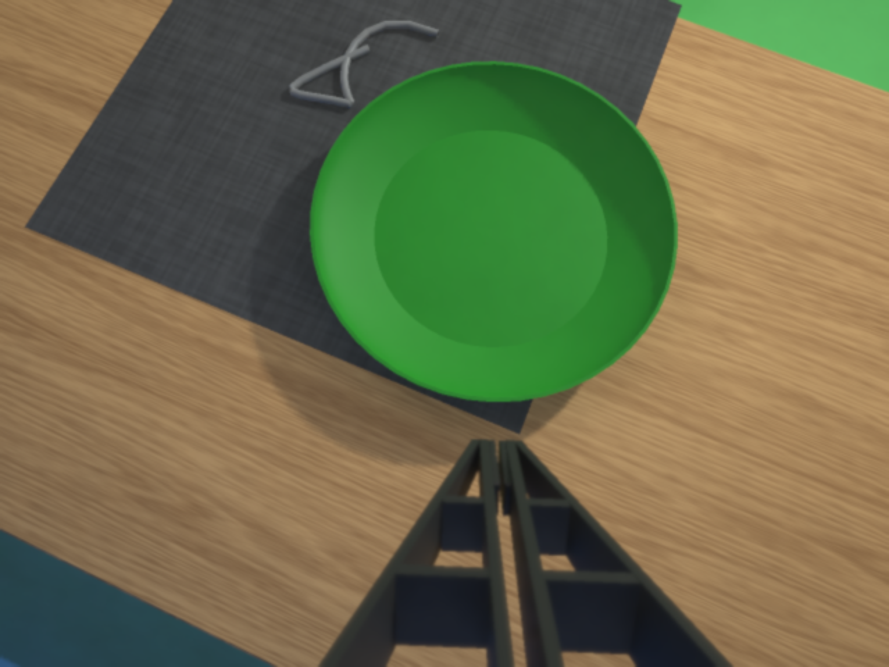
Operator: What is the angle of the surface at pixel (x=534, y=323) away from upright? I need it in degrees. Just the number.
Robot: 90
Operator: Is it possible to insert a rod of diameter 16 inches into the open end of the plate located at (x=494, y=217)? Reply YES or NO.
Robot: NO
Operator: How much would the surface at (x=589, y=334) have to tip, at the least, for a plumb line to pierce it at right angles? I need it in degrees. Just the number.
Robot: 27
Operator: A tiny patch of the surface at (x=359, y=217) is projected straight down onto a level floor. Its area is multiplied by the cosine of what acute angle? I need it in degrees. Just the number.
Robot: 25
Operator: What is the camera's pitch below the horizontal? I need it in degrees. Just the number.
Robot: 76
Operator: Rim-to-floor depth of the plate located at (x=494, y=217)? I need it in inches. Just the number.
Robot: 1
